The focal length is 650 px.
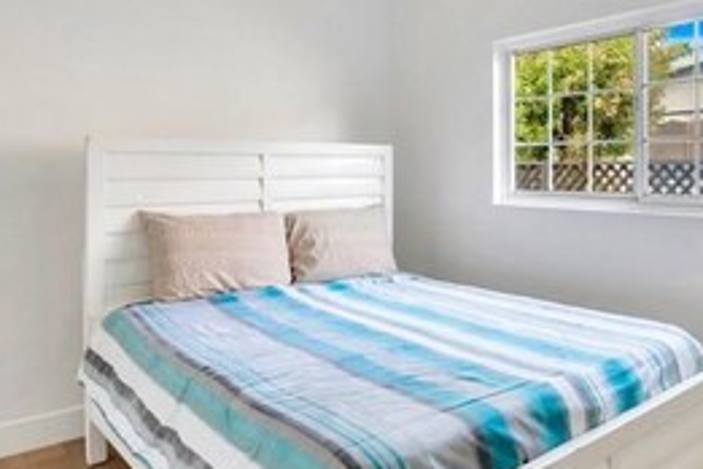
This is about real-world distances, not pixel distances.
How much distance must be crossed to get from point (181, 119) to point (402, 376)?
2.17 meters

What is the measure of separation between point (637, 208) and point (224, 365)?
1.82 m

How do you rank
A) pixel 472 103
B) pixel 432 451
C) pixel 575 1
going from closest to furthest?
pixel 432 451
pixel 575 1
pixel 472 103

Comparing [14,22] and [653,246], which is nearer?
[653,246]

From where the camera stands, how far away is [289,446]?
5.18 ft

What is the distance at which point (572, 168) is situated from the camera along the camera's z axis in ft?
10.4

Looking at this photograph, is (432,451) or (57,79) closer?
(432,451)

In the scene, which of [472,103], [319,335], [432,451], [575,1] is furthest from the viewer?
[472,103]

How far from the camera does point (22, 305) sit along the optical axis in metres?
3.29

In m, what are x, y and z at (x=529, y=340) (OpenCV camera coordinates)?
(0.61, 0.35, 2.12)

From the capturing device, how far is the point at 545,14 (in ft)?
10.2

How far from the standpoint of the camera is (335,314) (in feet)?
8.75

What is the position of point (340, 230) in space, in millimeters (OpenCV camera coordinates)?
(-11, -35, 3387)

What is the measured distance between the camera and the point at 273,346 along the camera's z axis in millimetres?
2282

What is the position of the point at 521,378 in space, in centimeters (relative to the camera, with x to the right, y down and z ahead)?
(49, 40, 180)

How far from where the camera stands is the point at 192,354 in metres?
2.26

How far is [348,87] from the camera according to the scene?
13.4 ft

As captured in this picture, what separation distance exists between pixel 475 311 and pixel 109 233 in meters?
1.61

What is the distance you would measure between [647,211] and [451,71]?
1584mm

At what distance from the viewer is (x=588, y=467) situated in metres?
1.62

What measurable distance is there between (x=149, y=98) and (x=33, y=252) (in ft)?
2.82

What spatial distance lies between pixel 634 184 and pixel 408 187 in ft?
5.47

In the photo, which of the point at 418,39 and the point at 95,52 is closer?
the point at 95,52
